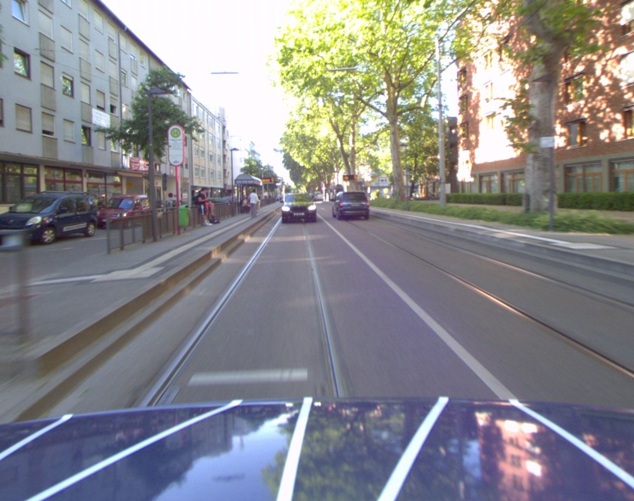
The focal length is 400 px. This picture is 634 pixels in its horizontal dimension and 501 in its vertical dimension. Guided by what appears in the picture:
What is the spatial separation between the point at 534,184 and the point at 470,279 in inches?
298

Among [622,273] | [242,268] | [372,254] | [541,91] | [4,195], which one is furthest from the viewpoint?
[4,195]

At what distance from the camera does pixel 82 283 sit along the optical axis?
23.2ft

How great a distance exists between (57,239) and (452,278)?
1369 cm

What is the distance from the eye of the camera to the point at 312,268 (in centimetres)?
961

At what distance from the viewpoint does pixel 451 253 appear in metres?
11.3

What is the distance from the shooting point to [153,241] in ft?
39.0

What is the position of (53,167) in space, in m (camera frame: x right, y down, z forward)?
(-14.80, -4.66, 21.73)

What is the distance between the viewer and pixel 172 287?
21.2 feet

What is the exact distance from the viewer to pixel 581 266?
24.3 ft

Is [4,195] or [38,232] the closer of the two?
[38,232]

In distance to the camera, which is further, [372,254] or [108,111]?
[108,111]

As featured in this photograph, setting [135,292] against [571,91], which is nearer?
[135,292]

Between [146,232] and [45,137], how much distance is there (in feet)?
47.3

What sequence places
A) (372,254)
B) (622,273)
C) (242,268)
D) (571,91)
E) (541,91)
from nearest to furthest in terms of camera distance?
(622,273)
(242,268)
(372,254)
(541,91)
(571,91)

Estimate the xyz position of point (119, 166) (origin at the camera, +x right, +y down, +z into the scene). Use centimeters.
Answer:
(-1504, -638, 2952)

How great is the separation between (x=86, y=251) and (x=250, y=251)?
5722 mm

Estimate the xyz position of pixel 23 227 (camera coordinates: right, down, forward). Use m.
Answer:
(-9.77, -0.80, 13.08)

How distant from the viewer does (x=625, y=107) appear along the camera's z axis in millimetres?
22820

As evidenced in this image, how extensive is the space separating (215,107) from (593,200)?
203 ft

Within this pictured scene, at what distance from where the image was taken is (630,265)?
7.16 metres

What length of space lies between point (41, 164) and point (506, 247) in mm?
21221

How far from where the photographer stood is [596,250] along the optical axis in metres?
9.20
